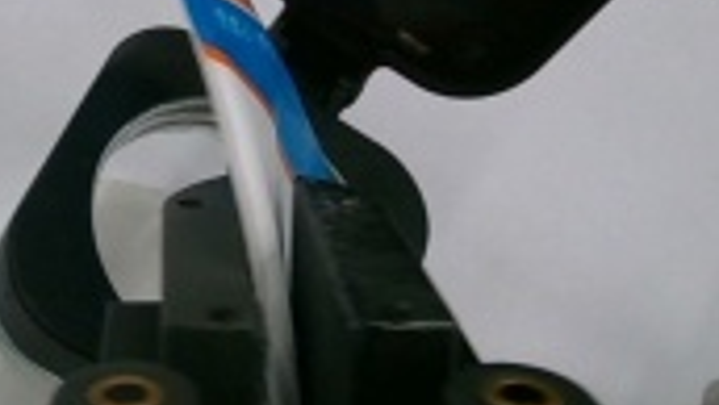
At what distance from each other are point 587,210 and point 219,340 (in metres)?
0.29

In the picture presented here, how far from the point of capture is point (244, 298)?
0.279 feet

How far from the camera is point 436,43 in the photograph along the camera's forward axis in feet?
0.61

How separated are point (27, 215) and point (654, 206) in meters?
0.28

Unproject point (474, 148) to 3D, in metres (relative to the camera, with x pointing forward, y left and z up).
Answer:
(0.334, -0.038, 0.019)

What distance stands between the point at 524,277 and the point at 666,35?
16.6 cm

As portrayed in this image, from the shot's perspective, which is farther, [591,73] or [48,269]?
[591,73]

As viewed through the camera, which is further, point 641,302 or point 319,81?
point 641,302

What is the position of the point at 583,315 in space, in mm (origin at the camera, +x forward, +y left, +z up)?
(325, -73, -39)

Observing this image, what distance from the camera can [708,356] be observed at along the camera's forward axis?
0.35 meters

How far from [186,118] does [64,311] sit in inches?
1.95

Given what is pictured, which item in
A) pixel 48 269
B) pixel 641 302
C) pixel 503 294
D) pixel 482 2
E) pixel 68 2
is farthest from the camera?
pixel 641 302

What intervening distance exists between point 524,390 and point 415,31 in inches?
4.62

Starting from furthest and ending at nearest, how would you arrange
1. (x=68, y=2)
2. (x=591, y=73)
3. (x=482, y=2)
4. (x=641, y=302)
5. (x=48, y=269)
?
(x=591, y=73) > (x=641, y=302) > (x=68, y=2) > (x=482, y=2) > (x=48, y=269)

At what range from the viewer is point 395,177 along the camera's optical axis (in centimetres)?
19.0

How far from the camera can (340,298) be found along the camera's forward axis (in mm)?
85

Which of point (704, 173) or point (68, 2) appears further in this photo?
point (704, 173)

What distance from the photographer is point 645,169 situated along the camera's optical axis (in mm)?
380

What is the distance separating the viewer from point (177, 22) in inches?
11.35

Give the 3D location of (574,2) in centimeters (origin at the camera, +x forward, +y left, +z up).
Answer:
(17.8, -3.8, 3.6)

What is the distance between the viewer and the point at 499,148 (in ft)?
1.12

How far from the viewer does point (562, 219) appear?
1.120 feet
